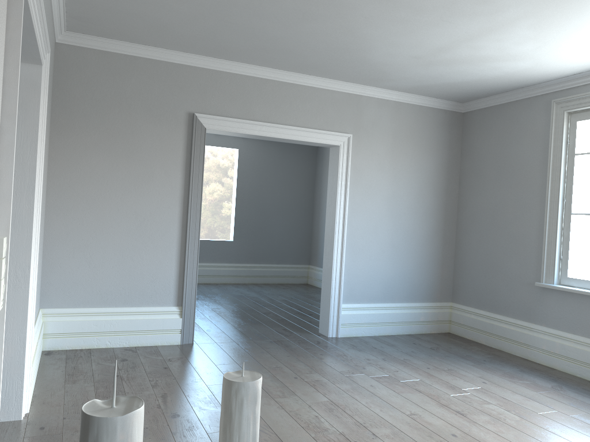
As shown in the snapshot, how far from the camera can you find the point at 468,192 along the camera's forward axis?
19.7ft

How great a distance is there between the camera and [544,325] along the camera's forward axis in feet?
16.3

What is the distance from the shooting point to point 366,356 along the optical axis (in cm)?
481

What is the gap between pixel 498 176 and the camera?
5594 millimetres

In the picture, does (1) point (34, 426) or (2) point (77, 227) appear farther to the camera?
(2) point (77, 227)

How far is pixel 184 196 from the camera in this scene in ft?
15.9

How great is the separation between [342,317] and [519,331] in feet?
5.90

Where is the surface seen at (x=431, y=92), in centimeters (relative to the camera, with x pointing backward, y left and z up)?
(-564, -151, 139)

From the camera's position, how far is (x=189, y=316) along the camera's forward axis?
4885 mm

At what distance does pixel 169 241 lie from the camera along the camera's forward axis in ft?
15.8

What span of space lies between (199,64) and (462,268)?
373cm

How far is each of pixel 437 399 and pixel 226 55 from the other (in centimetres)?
346

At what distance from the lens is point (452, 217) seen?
6139mm

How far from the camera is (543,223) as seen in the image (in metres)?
5.04

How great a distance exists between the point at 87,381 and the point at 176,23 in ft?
9.15

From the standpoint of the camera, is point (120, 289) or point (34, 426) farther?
point (120, 289)

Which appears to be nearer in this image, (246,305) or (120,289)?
(120,289)

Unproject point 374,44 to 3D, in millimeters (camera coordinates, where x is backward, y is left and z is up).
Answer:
(-4211, -653, 1433)

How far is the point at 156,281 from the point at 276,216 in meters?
4.92

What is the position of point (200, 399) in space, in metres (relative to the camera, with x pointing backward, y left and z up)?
(-3.46, 0.64, -1.23)

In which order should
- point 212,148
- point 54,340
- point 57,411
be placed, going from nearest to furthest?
1. point 57,411
2. point 54,340
3. point 212,148

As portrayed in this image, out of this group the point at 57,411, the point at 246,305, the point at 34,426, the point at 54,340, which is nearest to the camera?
the point at 34,426

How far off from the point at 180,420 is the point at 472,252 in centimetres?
401
